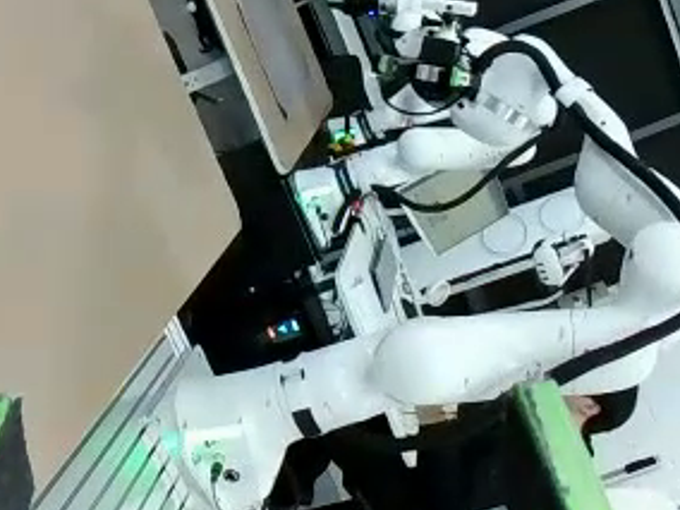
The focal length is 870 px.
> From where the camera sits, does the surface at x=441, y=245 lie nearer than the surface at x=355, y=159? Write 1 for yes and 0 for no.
0
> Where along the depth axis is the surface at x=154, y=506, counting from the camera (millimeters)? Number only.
1029
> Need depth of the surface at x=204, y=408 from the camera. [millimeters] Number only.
1146
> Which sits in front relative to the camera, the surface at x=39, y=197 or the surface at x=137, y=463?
surface at x=39, y=197
